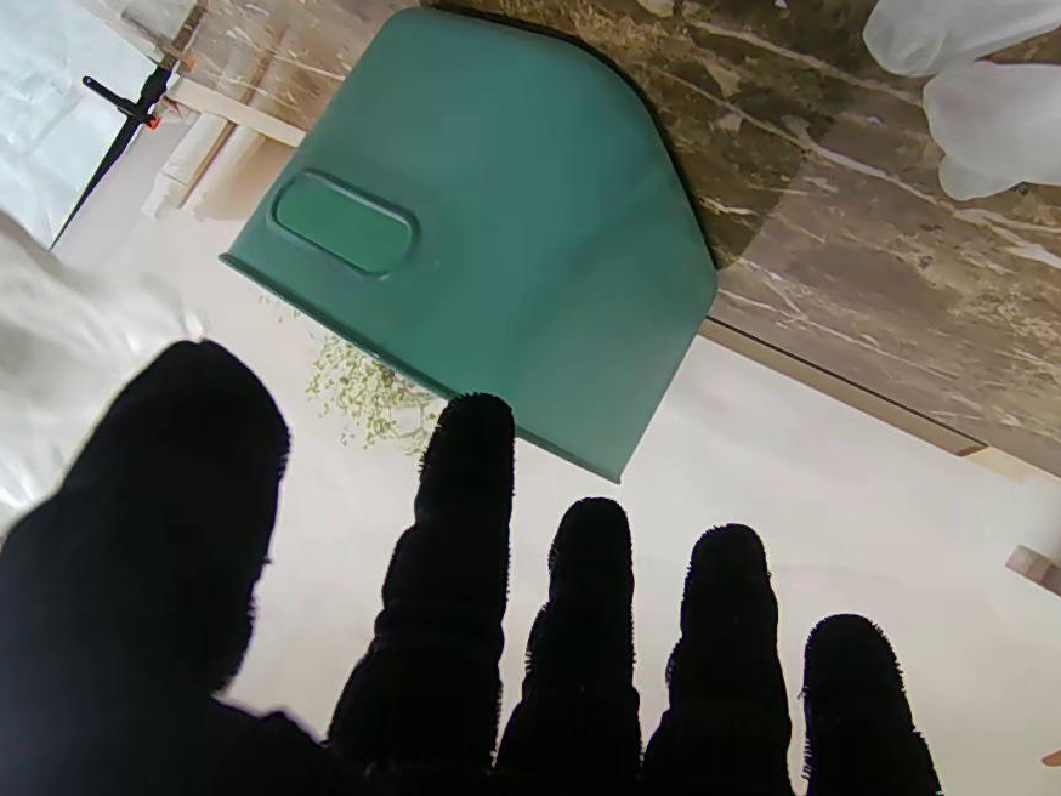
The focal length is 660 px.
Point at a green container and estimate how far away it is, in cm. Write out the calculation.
Position in the image: (472, 228)
Endpoints: (414, 378), (601, 62)
Size in the image = √((601 − 414)² + (378 − 62)²) = 367 px
Physical size ≈ 14.2 cm
Depth = focal length × physical size ÷ size in the image = 660 × 14.2 ÷ 367 = 25.5 cm
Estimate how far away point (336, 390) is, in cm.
74.7
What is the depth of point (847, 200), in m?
0.260
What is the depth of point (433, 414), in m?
0.695
